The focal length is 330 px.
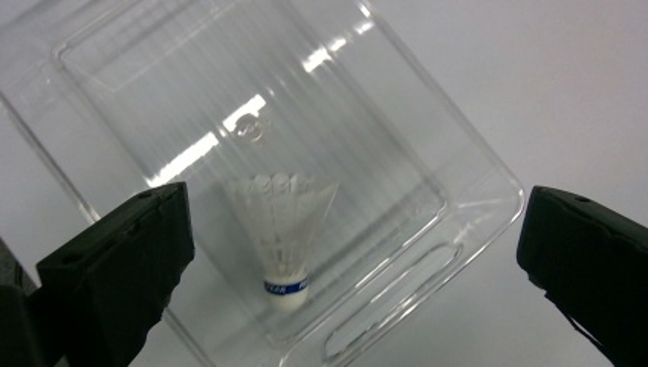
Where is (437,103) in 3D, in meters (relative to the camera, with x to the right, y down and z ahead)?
(0.079, -0.056, 0.231)

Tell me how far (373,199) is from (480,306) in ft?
0.333

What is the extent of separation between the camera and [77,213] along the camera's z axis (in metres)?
0.214

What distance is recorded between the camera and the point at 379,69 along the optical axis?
23.1cm

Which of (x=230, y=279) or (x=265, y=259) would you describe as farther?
(x=230, y=279)

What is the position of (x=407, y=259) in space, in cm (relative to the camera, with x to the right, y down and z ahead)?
(5.6, 5.0, 22.1)

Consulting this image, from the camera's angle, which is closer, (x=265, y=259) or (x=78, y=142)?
(x=265, y=259)

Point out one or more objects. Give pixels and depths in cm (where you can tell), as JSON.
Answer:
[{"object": "white shuttlecock", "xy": [281, 230], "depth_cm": 18.6}, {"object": "clear plastic tray", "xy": [428, 138]}]

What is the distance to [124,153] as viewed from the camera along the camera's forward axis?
0.719 feet

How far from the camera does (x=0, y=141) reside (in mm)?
216

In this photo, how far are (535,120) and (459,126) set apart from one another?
56mm

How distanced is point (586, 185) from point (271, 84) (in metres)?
0.231

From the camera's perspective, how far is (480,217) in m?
0.226

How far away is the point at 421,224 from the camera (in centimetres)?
22.4

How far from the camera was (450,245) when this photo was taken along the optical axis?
0.733 ft

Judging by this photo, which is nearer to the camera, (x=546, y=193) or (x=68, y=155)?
(x=546, y=193)

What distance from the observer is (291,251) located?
18.5cm

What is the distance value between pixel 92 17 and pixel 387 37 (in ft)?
0.668
